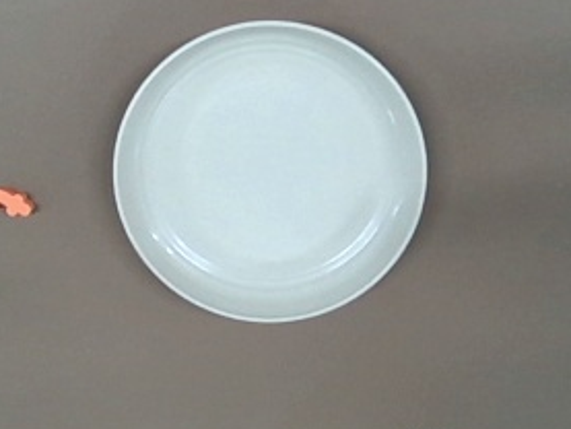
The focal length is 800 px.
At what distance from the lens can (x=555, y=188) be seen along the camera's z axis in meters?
0.54

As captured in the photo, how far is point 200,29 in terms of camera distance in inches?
19.58

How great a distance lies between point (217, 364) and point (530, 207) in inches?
9.44

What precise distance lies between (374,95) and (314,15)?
0.06 meters

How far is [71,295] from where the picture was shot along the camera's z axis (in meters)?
0.55

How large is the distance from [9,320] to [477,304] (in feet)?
1.07

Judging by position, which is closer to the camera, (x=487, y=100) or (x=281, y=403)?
(x=487, y=100)

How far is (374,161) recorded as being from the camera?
523 millimetres

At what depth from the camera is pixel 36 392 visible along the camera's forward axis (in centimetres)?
57.6

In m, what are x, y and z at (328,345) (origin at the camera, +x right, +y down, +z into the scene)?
(0.029, 0.091, 0.569)

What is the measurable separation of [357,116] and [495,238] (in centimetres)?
12.6

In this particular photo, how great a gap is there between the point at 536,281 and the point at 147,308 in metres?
0.27

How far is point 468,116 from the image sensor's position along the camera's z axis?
0.52 m

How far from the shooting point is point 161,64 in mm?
481

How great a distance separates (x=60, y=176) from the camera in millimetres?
525

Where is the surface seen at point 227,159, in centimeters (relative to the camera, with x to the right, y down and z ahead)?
(-3.8, -3.6, 52.3)

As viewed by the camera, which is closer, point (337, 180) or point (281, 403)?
point (337, 180)

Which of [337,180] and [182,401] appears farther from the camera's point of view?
[182,401]

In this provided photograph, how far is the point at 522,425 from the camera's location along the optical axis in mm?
592

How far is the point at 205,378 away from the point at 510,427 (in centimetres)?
22.1

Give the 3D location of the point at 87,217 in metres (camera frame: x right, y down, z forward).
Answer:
(-0.135, 0.002, 0.535)
